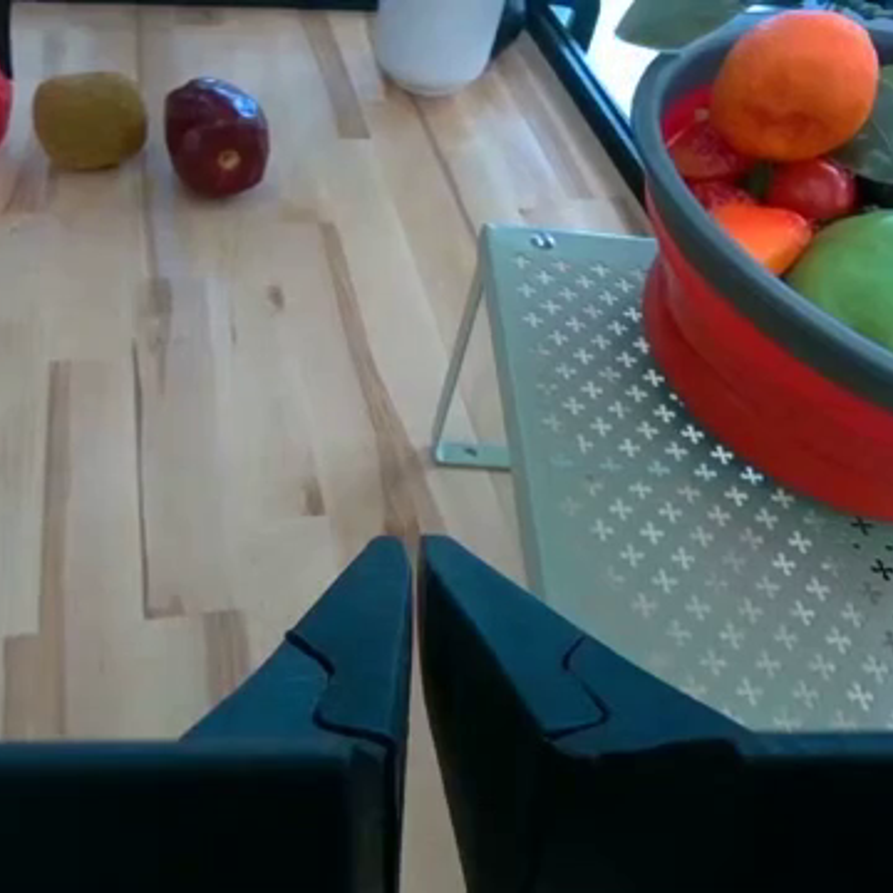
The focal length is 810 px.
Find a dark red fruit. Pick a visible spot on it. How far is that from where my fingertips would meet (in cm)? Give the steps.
Where the fingertips would meet: pixel (429, 581), depth ≈ 10.9 cm
Dark red fruit: pixel (812, 189), depth ≈ 24.1 cm
Forward = object depth − fingertip depth = 24.1 − 10.9 = 13.2 cm
Right of the fingertips ≈ 12.8 cm
Down from the fingertips ≈ -9.5 cm
Distance = √(forward² + right² + down²) = √(13.2² + 12.8² + (-9.5)²) = 20.7 cm
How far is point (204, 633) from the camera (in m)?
0.345
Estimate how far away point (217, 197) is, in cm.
52.5
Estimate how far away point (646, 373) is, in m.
0.280
